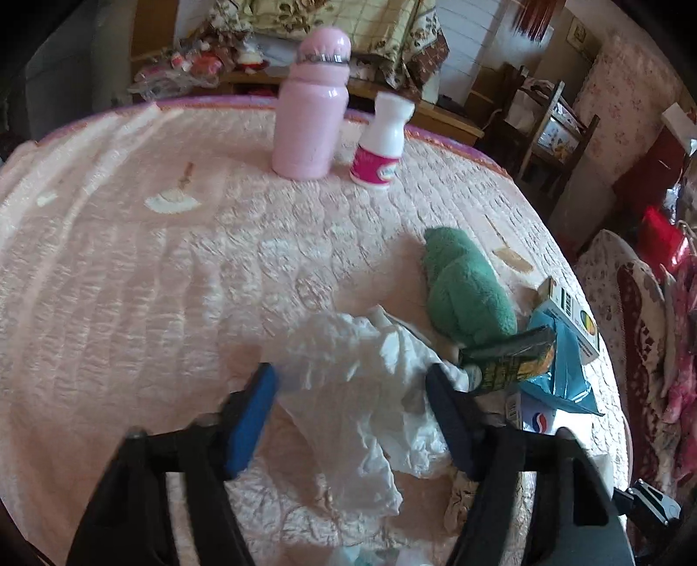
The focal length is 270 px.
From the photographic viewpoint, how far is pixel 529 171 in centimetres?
104.4

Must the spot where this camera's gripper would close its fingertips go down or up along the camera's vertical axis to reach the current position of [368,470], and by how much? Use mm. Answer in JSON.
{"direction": "down", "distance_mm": 42}

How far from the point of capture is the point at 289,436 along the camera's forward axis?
126mm

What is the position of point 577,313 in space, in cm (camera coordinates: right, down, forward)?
(25.5, 1.6, 21.4)

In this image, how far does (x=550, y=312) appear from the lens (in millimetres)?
216

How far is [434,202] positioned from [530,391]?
243mm

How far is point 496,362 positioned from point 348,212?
0.608 ft

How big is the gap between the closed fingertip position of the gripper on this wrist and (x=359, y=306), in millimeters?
63

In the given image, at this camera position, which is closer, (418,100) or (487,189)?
(487,189)

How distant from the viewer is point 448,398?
0.086 meters

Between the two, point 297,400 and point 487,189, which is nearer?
point 297,400

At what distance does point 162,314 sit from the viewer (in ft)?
0.475

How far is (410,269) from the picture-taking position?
0.221 m

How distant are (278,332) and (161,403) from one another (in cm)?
8.6

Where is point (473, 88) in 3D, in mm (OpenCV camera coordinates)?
(733, -1224, 1059)

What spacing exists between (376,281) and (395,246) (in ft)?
0.164

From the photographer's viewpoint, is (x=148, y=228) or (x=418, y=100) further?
(x=418, y=100)

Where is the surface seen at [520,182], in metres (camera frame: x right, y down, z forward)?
(0.856, -0.577, 1.030)

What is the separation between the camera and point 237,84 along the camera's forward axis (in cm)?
85.3

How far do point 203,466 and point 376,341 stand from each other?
8.6cm

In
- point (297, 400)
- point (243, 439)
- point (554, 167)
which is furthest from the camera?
point (554, 167)

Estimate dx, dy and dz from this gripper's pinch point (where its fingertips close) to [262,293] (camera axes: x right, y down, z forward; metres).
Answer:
(-0.057, -0.038, 0.042)

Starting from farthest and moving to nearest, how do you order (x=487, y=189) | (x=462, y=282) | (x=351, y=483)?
(x=487, y=189) > (x=462, y=282) > (x=351, y=483)

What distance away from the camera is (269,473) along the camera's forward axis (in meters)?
0.112

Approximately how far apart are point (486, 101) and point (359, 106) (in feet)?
2.642

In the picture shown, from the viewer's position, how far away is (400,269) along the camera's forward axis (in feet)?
0.713

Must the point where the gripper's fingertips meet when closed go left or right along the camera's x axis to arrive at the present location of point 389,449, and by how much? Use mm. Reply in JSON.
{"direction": "right", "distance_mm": 19}
